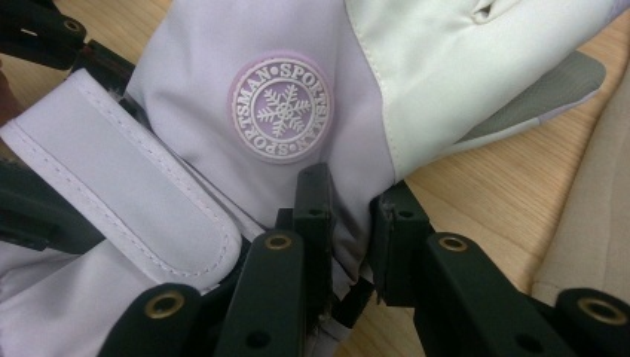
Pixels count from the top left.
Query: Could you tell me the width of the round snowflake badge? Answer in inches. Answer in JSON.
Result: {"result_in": 0.9}
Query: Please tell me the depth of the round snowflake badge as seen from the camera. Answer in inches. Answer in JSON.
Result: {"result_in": 3.1}
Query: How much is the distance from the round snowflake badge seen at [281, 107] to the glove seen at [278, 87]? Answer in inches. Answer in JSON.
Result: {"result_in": 0.2}
